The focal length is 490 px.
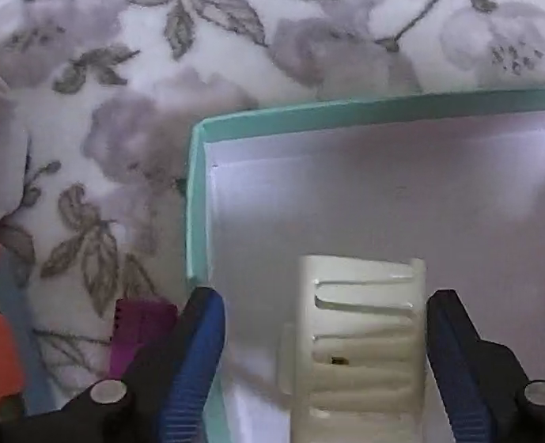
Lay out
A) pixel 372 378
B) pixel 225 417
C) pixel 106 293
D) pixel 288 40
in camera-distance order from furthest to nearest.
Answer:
pixel 288 40
pixel 106 293
pixel 225 417
pixel 372 378

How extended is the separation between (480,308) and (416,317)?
5.9cm

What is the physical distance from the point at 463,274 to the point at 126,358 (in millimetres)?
114

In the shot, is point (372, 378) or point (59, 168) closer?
point (372, 378)

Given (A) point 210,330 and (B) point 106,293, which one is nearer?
(A) point 210,330

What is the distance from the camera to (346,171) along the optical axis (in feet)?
0.547

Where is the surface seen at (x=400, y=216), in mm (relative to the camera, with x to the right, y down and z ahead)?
(44, -1, 163)

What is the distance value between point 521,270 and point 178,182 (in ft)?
0.414

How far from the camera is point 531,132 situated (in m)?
0.173

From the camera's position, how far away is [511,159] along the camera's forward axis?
170 millimetres

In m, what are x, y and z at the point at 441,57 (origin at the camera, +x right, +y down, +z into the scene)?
(0.070, -0.068, 0.186)

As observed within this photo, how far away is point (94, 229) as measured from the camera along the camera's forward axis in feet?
0.531

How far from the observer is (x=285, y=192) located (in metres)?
0.164

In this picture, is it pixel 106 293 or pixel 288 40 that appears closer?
pixel 106 293

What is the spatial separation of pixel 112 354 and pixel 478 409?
10.8 cm

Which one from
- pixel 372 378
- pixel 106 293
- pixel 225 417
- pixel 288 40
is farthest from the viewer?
pixel 288 40

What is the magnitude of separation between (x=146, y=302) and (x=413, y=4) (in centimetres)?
16.3

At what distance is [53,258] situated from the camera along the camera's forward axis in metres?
0.159

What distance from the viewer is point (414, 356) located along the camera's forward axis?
0.106 m

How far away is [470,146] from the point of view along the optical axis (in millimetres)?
171

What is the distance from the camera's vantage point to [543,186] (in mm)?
167

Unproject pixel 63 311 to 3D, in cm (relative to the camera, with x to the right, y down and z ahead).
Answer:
(-7.1, 3.2, 15.4)

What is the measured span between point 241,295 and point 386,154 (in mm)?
70
